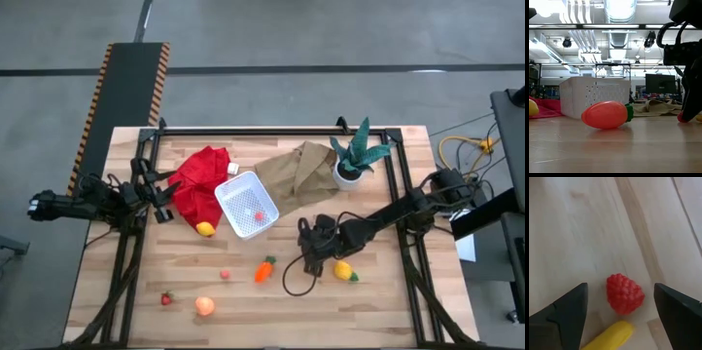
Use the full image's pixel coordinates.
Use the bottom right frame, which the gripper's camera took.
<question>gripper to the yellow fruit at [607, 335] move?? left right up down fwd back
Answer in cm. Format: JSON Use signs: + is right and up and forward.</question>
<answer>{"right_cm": -1.2, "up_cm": -2.4, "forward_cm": -1.8}</answer>
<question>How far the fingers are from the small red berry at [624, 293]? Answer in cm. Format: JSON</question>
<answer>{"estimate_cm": 0.8}</answer>
